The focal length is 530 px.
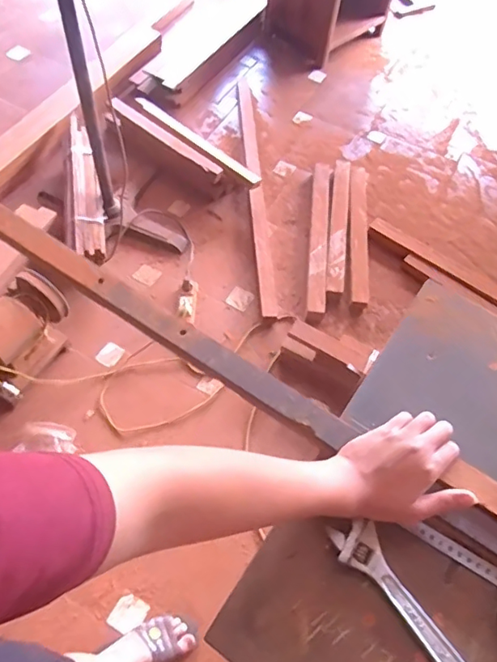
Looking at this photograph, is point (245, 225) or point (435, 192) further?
point (435, 192)

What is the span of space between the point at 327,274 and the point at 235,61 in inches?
48.63

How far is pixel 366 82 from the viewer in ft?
7.798

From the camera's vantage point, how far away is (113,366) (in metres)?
1.544

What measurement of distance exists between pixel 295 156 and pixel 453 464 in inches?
68.11

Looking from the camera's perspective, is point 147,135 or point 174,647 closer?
point 174,647

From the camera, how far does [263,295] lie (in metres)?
1.660

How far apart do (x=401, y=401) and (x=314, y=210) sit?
4.385 ft

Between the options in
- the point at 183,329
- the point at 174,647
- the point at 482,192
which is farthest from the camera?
the point at 482,192

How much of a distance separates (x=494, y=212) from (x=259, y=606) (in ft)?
6.200

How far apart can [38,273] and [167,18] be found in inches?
67.94

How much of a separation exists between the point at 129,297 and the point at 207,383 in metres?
0.906

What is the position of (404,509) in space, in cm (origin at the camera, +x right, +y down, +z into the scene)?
(14.9, 17.1, 51.0)

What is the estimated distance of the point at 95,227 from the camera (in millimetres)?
1624

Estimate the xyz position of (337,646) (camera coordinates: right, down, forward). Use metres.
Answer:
(0.080, 0.286, 0.484)

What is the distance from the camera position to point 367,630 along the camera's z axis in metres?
0.493

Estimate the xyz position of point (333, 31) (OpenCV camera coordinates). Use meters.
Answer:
(0.370, -1.311, 2.330)

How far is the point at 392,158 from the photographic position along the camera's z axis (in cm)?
212.6

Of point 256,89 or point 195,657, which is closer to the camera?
point 195,657

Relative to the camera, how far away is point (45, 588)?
0.256 metres

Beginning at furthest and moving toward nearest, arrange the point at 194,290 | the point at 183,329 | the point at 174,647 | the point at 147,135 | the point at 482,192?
1. the point at 482,192
2. the point at 147,135
3. the point at 194,290
4. the point at 174,647
5. the point at 183,329

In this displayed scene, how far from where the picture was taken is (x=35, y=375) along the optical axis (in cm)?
145.2

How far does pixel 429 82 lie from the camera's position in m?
2.415
